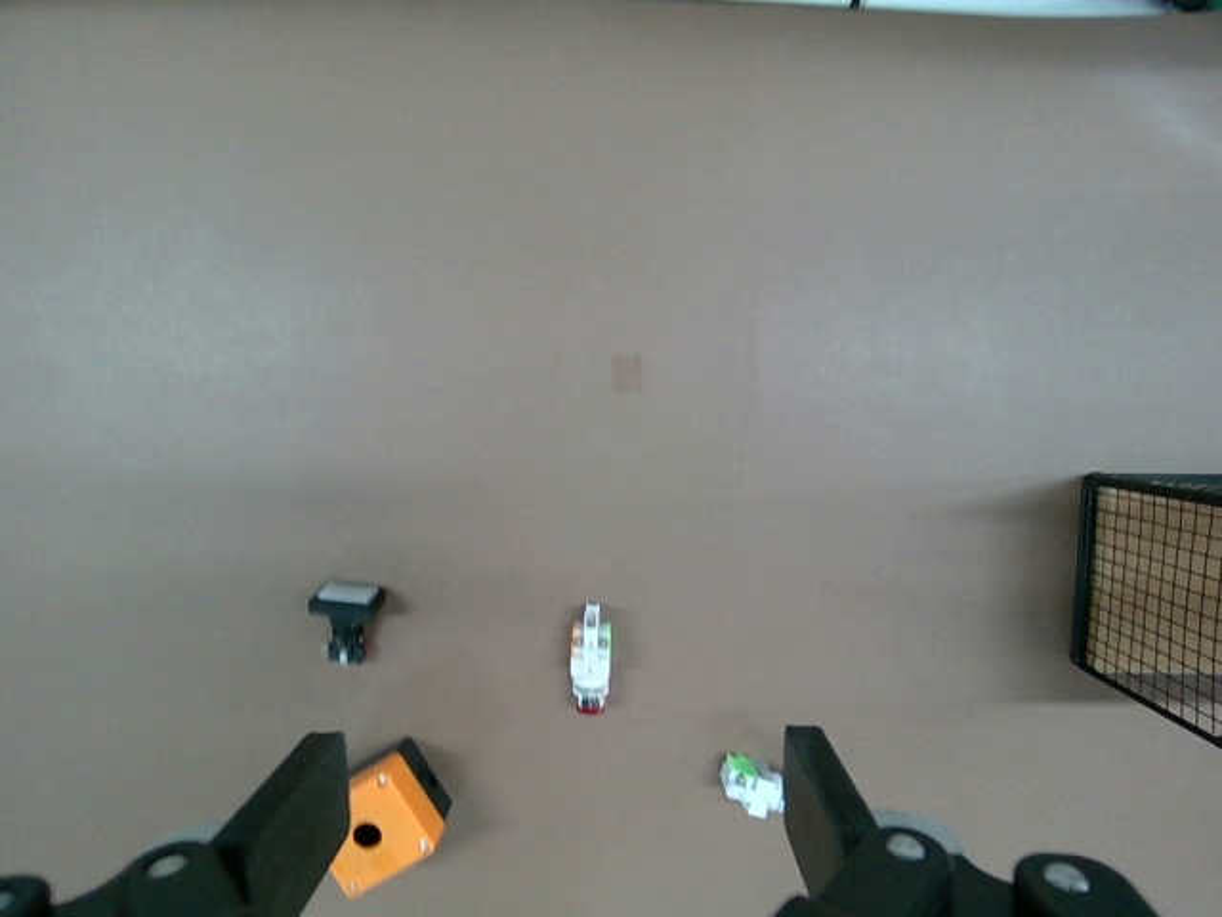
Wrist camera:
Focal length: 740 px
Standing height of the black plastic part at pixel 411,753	0.8 in
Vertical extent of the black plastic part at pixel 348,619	1.3 in
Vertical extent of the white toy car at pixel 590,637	1.5 in
